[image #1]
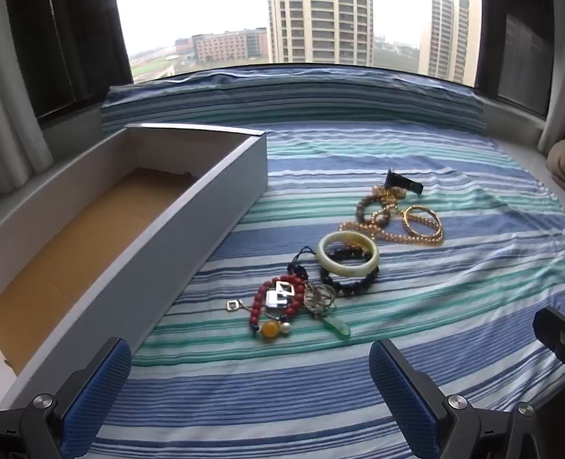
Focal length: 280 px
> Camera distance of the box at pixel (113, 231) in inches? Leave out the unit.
15.7
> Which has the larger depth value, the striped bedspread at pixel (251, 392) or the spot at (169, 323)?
spot at (169, 323)
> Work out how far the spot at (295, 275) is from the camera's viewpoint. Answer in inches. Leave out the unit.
13.0
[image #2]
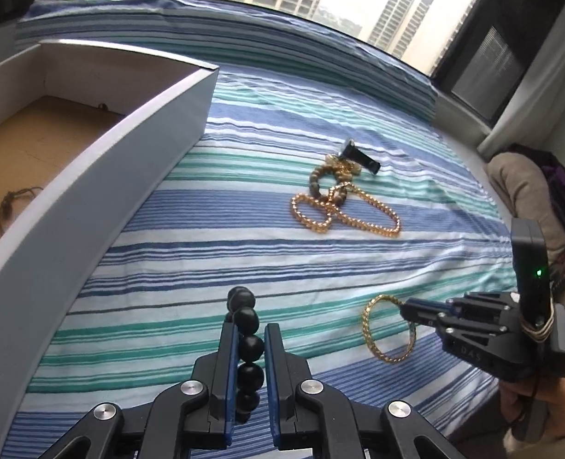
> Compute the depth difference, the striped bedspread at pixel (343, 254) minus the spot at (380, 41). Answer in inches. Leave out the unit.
-19.4
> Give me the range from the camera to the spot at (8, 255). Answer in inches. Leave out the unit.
3.6
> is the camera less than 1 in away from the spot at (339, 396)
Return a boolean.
False
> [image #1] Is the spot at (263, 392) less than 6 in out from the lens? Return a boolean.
False
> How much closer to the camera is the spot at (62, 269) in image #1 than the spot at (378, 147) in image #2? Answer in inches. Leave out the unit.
7.6
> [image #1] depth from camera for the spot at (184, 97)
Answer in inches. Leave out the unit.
26.1
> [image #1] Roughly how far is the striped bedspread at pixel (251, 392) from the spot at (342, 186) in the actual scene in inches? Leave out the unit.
14.3
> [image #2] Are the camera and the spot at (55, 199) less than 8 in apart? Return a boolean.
True
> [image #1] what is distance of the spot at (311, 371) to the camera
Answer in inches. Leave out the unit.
9.8
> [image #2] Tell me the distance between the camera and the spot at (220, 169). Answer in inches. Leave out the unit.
12.8
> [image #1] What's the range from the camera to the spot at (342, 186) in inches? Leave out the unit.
19.1
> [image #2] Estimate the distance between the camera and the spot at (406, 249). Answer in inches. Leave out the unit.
14.4
